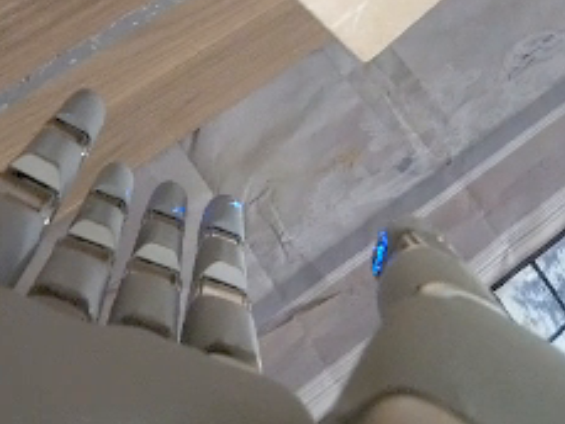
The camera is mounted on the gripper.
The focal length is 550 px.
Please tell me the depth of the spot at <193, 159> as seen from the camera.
around 52.4 centimeters
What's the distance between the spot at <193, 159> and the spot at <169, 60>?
around 17.1 centimeters
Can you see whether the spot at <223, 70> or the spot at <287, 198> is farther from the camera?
the spot at <287, 198>
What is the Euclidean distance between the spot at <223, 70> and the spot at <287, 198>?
around 14.6 centimeters
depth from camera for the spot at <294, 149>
around 55.6 centimeters
